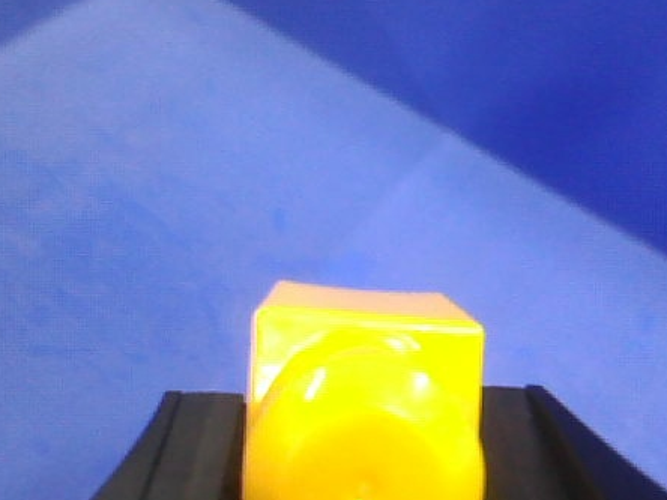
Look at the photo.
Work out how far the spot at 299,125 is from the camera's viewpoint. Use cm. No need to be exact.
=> 40 cm
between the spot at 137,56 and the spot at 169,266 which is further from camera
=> the spot at 137,56
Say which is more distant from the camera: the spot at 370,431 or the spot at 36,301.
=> the spot at 36,301
